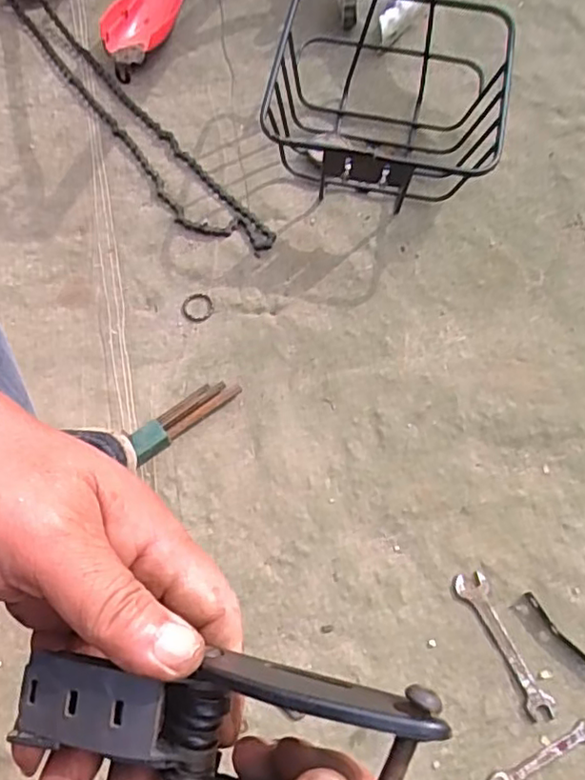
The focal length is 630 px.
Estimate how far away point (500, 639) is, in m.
0.639
